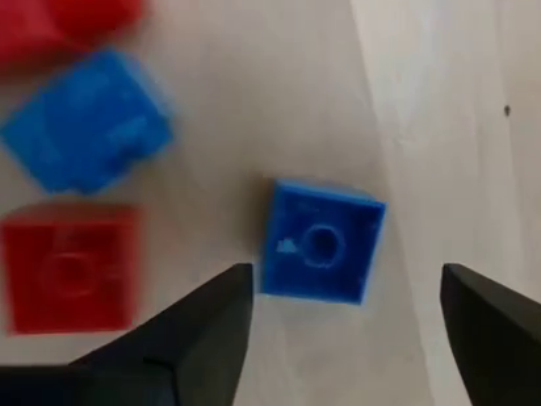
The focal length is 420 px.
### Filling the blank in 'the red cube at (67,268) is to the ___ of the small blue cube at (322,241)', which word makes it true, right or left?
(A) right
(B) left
B

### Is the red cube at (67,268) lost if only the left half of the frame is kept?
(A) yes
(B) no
B

